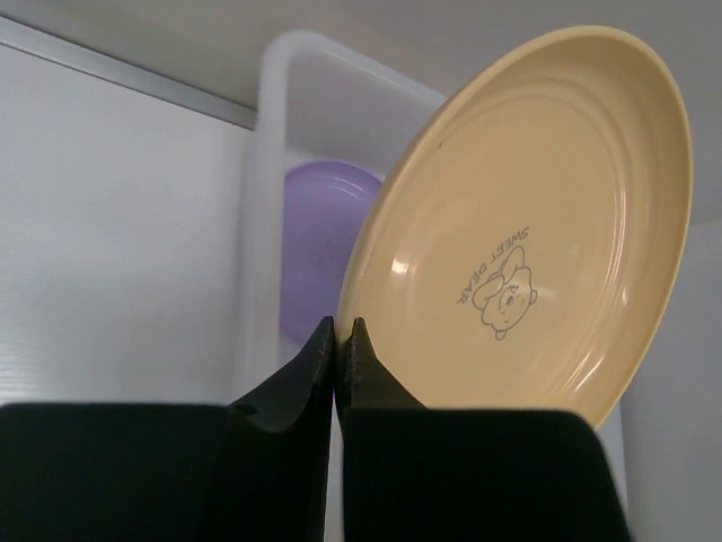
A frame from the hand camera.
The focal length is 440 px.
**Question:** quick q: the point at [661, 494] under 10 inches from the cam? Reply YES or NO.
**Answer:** NO

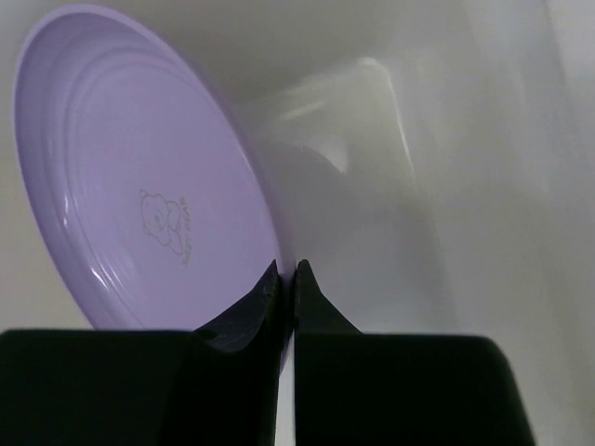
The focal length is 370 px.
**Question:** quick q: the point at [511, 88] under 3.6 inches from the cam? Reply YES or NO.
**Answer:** NO

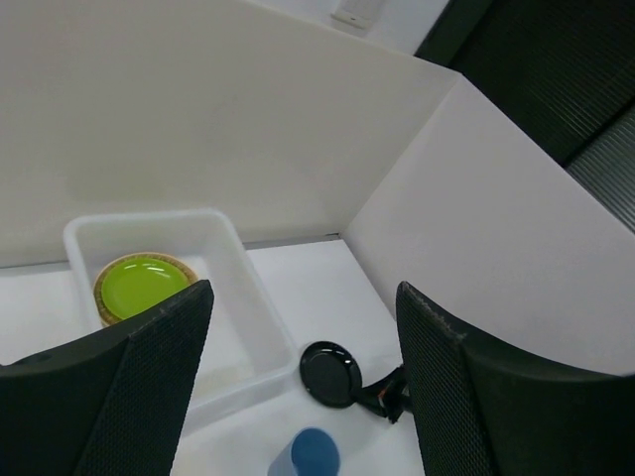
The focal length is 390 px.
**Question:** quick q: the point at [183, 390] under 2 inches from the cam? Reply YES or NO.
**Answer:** NO

